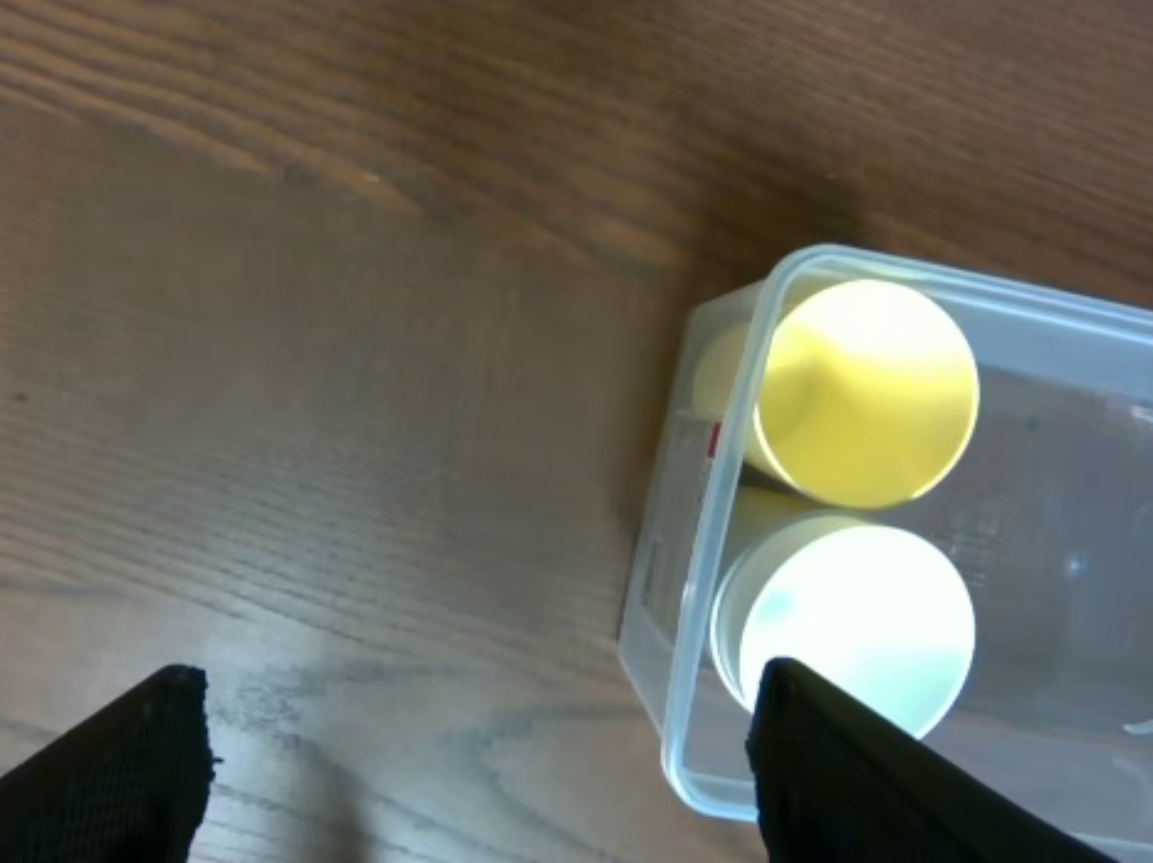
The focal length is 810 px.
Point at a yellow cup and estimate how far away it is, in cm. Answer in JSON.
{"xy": [867, 406], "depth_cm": 31.3}
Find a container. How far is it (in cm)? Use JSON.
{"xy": [1087, 513], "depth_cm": 36.7}
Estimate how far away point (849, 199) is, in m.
0.347
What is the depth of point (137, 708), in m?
0.080
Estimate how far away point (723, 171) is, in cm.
34.1
